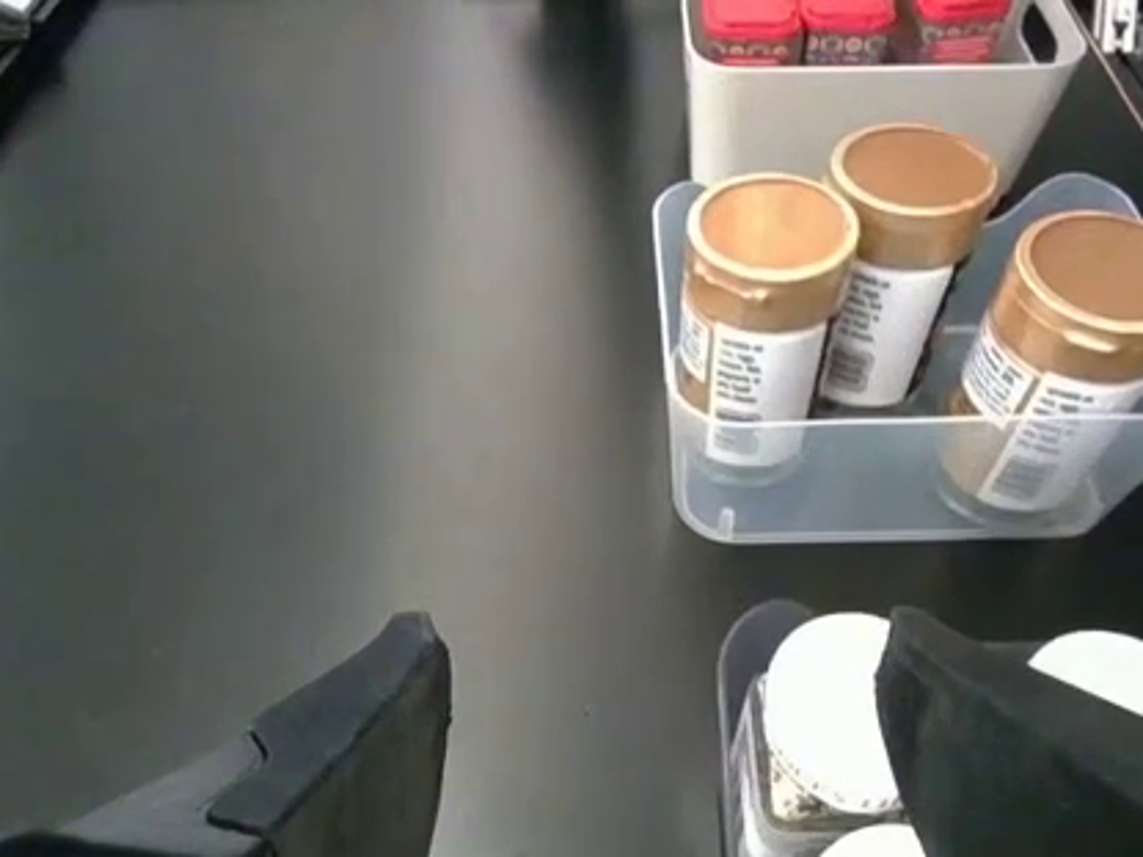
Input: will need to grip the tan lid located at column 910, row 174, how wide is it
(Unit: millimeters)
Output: Close to 52 mm.
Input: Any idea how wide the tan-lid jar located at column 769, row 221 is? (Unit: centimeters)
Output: About 5.0 cm across.
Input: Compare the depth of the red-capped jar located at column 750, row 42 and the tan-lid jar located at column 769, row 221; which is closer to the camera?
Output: The tan-lid jar is in front.
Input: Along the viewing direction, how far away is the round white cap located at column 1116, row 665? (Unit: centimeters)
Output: The round white cap located at column 1116, row 665 sits about 20.8 cm away.
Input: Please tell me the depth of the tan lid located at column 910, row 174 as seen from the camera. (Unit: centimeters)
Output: It's about 31.8 cm away.
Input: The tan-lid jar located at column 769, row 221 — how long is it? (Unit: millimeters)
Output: I'd say 105 mm.
